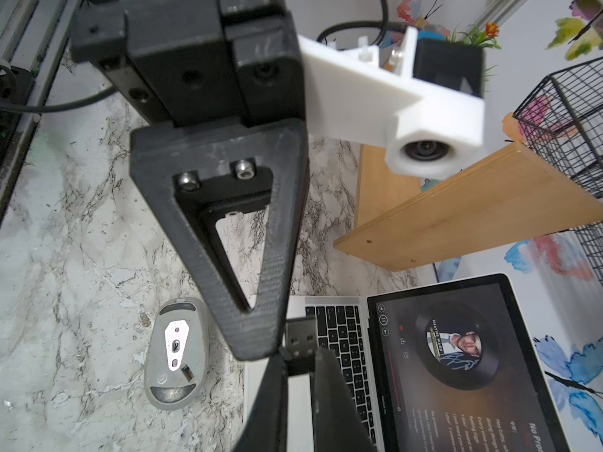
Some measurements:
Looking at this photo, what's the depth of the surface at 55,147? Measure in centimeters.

It's 32.4 centimeters away.

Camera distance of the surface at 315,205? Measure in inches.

I'd estimate 18.9 inches.

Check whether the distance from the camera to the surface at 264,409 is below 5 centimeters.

No

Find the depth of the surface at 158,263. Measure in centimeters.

Maybe 33.0 centimeters.

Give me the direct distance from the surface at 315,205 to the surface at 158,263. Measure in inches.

Around 10.8 inches, point to point.

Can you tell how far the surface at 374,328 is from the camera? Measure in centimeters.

Roughly 42.3 centimeters from the viewpoint.

